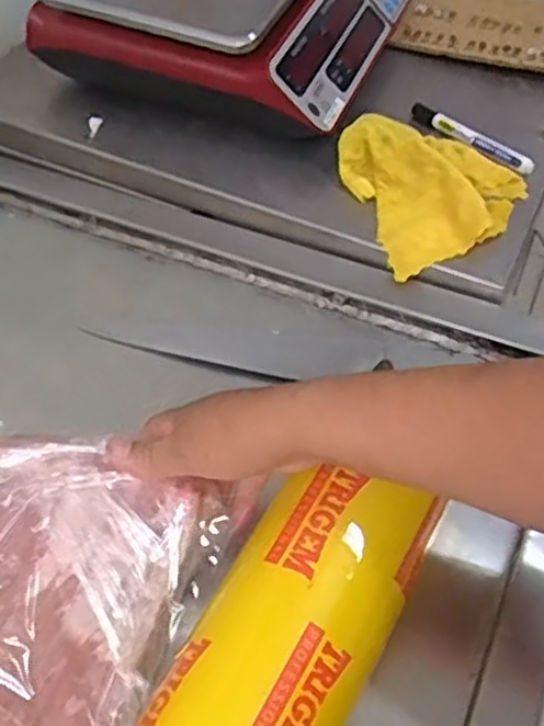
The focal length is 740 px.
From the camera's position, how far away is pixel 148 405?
0.626 m

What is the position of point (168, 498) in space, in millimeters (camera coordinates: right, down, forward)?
(-67, 88, 482)

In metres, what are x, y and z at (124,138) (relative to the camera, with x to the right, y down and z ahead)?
(-0.147, -0.225, 0.756)

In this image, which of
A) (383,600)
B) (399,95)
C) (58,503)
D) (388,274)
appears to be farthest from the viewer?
(399,95)

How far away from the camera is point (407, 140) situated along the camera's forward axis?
67.9 cm

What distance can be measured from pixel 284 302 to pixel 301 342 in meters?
0.049

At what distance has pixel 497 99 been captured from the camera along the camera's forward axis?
0.813m

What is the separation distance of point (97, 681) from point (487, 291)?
1.420 ft

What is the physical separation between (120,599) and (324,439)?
0.168 metres

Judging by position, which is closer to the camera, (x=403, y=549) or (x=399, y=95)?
(x=403, y=549)

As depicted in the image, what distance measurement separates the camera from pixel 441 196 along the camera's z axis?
26.27 inches

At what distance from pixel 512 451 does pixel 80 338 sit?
42.9cm

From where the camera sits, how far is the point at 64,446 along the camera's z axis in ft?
1.615

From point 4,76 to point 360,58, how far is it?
400 millimetres

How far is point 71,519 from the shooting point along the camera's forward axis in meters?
0.477

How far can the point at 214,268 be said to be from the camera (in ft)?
2.306

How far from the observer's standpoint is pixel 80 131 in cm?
78.0

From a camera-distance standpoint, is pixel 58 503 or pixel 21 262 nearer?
pixel 58 503

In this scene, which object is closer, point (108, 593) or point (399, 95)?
point (108, 593)

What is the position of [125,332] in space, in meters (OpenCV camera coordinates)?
(-0.132, -0.027, 0.678)

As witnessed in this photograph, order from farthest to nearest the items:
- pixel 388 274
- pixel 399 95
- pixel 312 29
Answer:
1. pixel 399 95
2. pixel 312 29
3. pixel 388 274

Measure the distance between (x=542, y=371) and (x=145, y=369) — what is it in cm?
36.6

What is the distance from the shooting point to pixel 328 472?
0.471 meters
